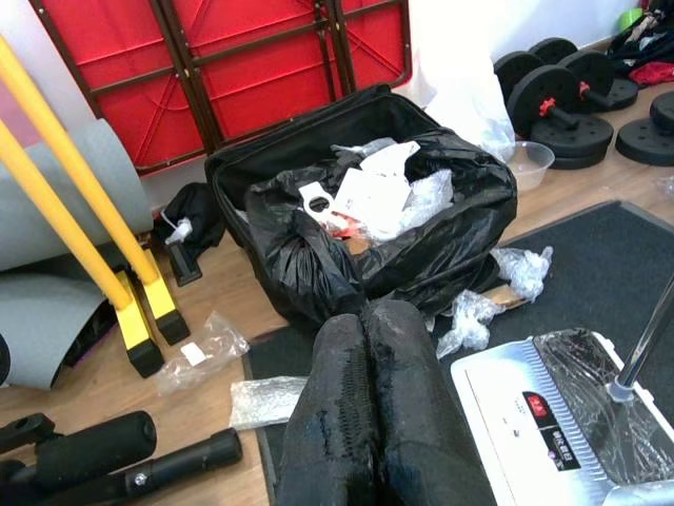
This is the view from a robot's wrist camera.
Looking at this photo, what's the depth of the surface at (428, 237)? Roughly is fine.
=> 76 centimeters.
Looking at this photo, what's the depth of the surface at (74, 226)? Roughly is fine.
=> 84 centimeters.
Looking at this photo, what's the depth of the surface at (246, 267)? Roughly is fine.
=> 110 centimeters.
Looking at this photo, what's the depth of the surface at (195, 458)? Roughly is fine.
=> 69 centimeters.
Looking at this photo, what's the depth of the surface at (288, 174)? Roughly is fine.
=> 94 centimeters.
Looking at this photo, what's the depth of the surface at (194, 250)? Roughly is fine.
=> 116 centimeters.
